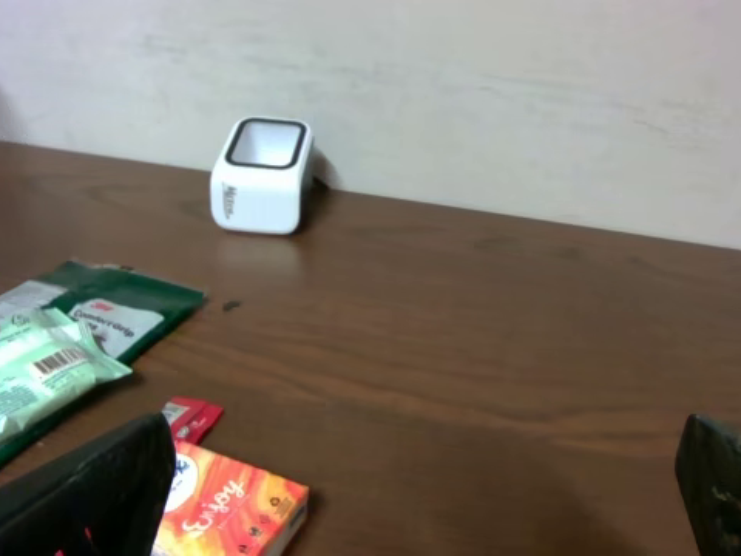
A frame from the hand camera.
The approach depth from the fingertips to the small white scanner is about 41 cm.
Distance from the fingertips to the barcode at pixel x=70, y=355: 29 cm.
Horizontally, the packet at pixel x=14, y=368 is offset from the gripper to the left.
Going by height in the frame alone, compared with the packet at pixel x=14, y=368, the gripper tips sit lower.
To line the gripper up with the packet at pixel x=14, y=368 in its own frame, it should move 23 cm to the left and 9 cm down.
